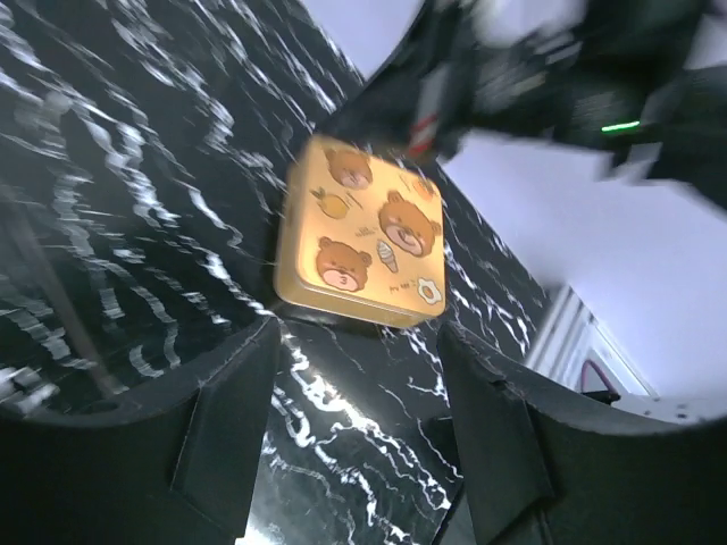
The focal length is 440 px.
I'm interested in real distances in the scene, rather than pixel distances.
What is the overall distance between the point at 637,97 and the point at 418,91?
0.402 feet

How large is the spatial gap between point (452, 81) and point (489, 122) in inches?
1.38

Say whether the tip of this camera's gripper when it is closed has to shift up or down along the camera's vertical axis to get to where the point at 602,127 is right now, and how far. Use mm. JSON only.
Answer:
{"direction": "up", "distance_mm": 105}

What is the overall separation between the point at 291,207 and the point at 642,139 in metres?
0.33

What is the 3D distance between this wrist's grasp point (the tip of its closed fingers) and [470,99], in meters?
0.19

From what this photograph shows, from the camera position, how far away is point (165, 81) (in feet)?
1.60

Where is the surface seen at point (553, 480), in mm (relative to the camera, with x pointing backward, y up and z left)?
(-65, -30, -28)

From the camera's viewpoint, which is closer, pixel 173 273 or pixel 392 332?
pixel 173 273

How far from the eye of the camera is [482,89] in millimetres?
266

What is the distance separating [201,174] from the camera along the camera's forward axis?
47.2cm

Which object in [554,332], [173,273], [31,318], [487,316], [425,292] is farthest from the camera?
[554,332]

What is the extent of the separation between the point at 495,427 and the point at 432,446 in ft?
1.45

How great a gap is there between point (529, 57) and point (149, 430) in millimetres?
276

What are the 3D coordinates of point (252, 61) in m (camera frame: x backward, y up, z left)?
(-0.566, 0.277, 0.145)

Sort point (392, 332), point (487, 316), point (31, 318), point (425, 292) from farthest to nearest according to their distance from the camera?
point (487, 316)
point (392, 332)
point (425, 292)
point (31, 318)

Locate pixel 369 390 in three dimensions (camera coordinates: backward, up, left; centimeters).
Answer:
(-48.4, -12.4, -0.5)

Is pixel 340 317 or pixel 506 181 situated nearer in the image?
pixel 340 317

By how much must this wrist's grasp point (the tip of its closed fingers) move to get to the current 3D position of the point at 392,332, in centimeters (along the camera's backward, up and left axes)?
(-37.8, -4.7, -3.4)

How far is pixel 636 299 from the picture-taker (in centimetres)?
69.9

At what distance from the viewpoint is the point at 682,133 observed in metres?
0.22

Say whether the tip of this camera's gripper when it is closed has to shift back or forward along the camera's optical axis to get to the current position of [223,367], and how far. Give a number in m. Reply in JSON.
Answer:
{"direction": "back", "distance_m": 0.050}

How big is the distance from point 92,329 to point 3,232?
107 millimetres

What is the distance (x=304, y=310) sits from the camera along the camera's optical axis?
0.48m

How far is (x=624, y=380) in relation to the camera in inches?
28.93

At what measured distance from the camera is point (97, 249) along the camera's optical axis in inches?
15.45

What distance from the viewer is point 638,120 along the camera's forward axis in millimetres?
242
